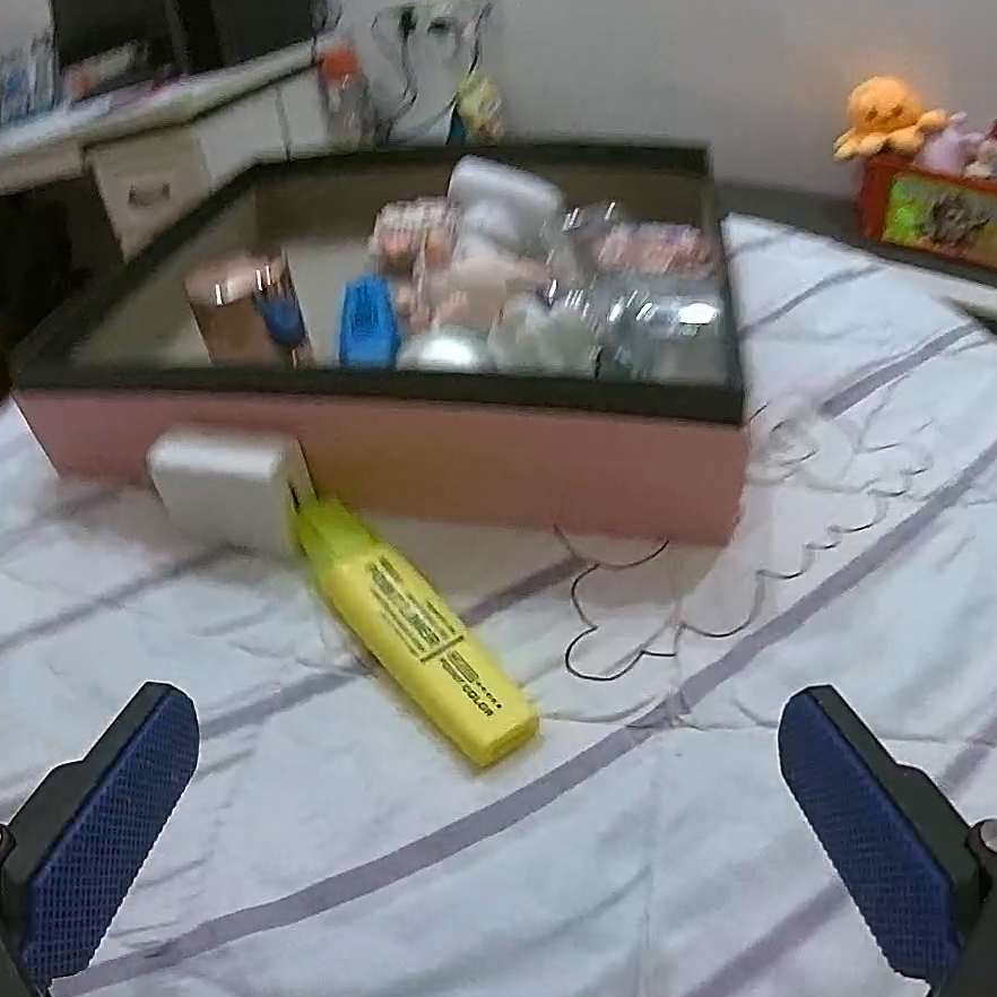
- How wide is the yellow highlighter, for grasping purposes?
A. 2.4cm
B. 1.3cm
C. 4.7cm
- A
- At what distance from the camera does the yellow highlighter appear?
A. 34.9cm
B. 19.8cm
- B
